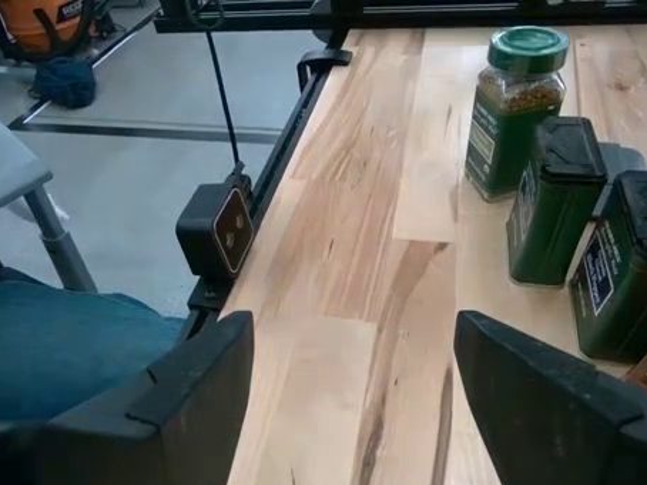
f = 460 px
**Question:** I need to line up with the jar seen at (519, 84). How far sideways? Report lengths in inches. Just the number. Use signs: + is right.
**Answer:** +4.4

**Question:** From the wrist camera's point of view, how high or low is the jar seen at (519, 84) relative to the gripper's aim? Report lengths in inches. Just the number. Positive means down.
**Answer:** -2.2

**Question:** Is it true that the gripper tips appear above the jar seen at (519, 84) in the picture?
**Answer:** no

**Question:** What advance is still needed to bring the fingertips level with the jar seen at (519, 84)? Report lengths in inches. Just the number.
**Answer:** 7.9

